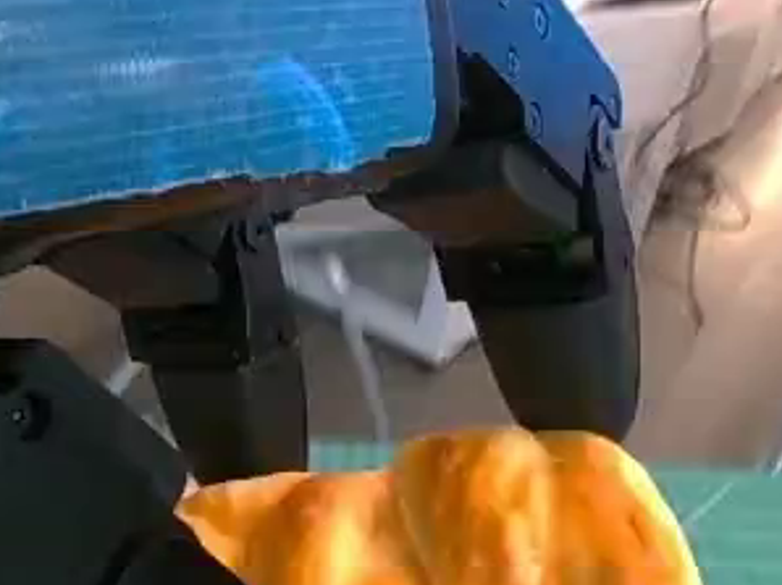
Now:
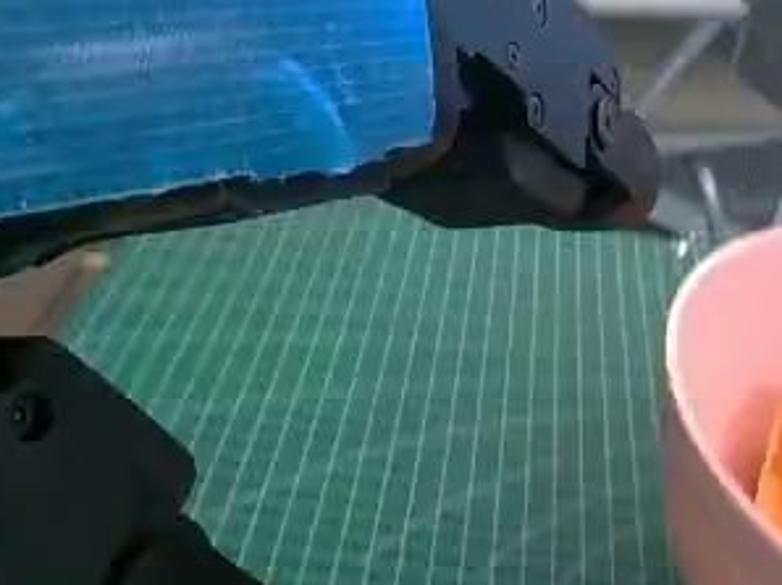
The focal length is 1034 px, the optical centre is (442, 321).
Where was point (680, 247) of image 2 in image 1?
hidden
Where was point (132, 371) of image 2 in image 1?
out of view
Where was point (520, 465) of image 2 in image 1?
out of view
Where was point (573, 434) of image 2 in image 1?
out of view
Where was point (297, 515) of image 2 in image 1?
out of view
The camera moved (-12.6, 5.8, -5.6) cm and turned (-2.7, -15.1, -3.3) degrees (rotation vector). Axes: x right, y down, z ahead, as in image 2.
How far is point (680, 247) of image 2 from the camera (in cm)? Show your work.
In image 1: hidden, so can't triangulate
Estimated depth ≈ 49.5 cm
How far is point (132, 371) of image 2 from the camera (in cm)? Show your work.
In image 1: out of view, so can't triangulate
Estimated depth ≈ 37.2 cm
